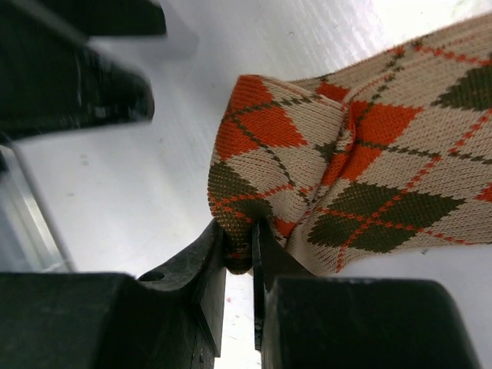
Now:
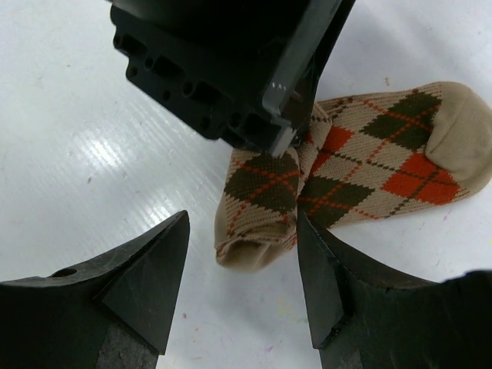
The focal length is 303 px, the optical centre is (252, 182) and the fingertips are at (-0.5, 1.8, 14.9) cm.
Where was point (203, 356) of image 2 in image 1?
[238, 338]
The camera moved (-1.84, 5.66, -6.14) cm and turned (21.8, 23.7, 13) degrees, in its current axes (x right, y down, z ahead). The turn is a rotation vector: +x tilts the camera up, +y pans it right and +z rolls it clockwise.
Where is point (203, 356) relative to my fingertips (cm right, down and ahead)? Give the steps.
Match in image 1: (238, 338)
Lens distortion: small
Without the rotation = (238, 338) rotated by (-21.8, -23.7, -13) degrees = (143, 580)
Parallax in y = 580 - 356 = 224 px
Pixels from centre = 580 - 182 = 398 px
Depth = (focal length * move down - pixels from centre * move ahead) / parallax = (303 * 5.66 - 398 * (-6.14)) / 224 = (1714.98 - (-2443.72)) / 224 = 4158.7 / 224 = 18.6 cm
Right of the camera = (x - centre x) * depth / focal length = (203 - 252) * 18.6 / 303 = -3.0 cm
Down from the camera = (y - centre y) * depth / focal length = (356 - 182) * 18.6 / 303 = 10.7 cm
Offset = (right, down, depth) - fingertips = (-3.0, 10.7, 18.6) - (-0.5, 1.8, 14.9) = (-2.5, 8.9, 3.7) cm
Between the fingers? no
